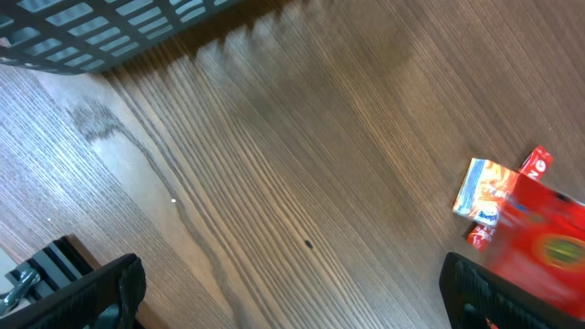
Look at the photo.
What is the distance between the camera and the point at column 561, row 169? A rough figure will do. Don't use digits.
Forty centimetres
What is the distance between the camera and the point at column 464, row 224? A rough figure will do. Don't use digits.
Thirty-nine centimetres
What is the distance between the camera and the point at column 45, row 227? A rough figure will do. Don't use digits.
Thirty-three centimetres
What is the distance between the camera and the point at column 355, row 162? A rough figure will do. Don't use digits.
Thirty-seven centimetres
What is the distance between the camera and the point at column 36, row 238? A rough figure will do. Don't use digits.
Thirty-three centimetres
